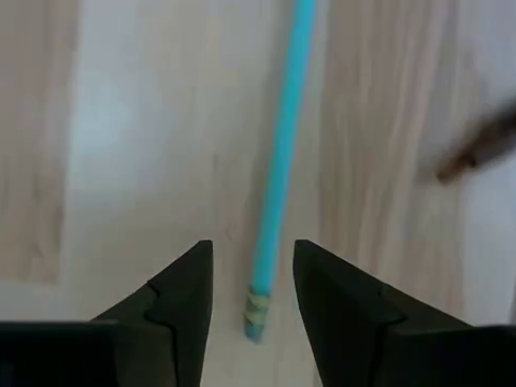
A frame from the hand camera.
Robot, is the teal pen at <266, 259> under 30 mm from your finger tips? Yes
